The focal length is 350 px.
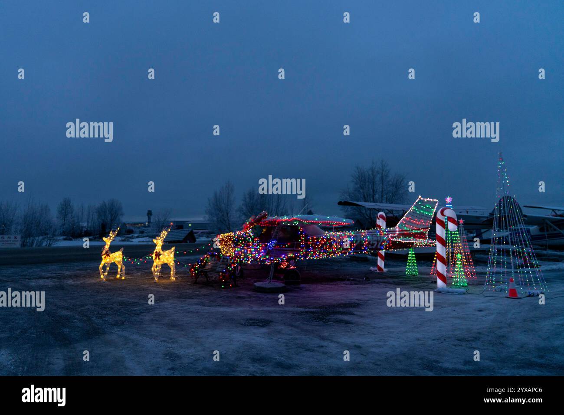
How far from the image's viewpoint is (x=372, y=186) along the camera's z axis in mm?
49188

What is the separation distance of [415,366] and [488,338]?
2.33m

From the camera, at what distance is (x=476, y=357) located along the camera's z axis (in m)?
5.35

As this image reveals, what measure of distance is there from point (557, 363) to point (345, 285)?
8023mm

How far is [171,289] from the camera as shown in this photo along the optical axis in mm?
11961

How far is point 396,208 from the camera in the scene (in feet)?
71.2

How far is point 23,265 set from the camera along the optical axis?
63.0 feet

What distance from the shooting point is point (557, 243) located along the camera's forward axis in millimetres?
28750

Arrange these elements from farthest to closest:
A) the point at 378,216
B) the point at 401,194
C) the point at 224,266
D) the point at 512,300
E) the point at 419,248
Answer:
the point at 401,194
the point at 419,248
the point at 378,216
the point at 224,266
the point at 512,300

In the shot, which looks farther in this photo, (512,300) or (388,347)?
(512,300)

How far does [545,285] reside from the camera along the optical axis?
12.6m

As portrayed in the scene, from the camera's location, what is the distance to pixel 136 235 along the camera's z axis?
7250 cm

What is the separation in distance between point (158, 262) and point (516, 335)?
12085mm

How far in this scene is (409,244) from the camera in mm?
15828

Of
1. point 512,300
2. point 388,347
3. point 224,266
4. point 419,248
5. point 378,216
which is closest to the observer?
point 388,347

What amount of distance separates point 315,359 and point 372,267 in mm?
14353

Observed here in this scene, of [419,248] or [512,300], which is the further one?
[419,248]

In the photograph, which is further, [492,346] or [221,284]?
[221,284]

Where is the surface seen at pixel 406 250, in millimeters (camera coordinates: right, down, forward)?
(10426, 3590, 29094)

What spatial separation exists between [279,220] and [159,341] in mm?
8587

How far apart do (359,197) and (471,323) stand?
1686 inches

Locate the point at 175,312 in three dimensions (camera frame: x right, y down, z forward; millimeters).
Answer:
(-2612, 2575, 8570)

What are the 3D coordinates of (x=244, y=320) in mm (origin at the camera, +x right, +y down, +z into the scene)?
(-820, 2503, 7695)
